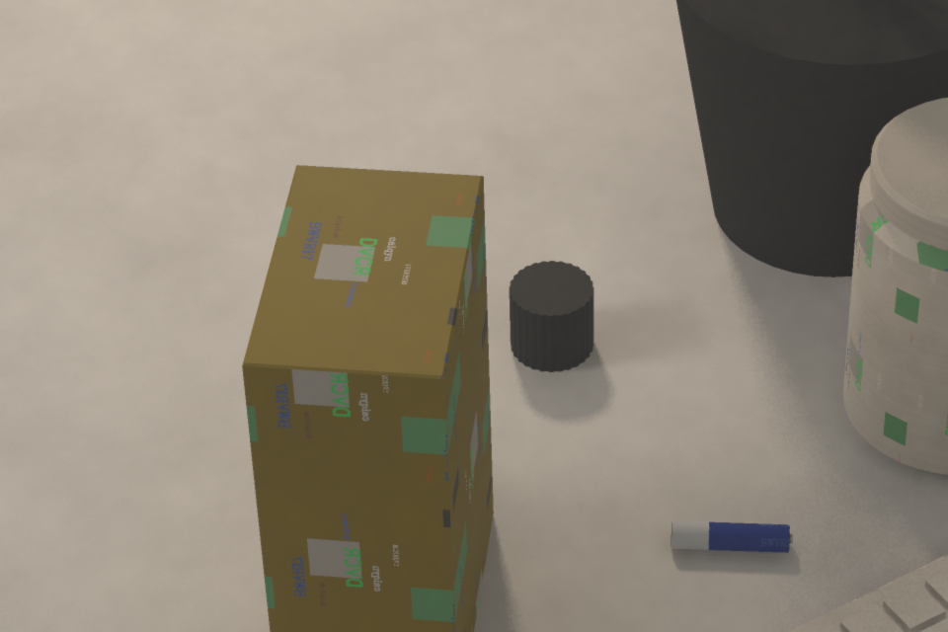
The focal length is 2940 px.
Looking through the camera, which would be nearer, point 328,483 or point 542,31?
point 328,483

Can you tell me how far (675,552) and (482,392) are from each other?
0.354 ft

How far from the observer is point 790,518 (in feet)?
3.645

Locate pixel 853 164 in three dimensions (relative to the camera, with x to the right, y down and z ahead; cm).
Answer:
(15.0, -6.0, 116.1)

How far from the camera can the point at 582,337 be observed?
117.0cm

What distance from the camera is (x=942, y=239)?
3.444 ft

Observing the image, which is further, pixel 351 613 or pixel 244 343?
pixel 244 343

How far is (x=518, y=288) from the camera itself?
3.834ft

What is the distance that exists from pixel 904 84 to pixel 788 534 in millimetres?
181

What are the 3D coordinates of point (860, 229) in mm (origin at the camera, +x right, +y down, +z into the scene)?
(143, -32, 1085)

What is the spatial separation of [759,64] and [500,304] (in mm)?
155

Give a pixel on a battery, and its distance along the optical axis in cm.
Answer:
(731,536), 109.2 cm

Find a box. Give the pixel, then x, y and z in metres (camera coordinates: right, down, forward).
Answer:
[373, 404], at (-0.032, 0.028, 0.942)

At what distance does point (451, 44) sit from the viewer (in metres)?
1.343

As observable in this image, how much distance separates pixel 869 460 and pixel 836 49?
15.9 cm

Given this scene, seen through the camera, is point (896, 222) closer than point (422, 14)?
Yes

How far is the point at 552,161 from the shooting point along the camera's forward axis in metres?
1.277

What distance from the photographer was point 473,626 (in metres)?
1.068

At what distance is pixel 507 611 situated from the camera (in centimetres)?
107.9
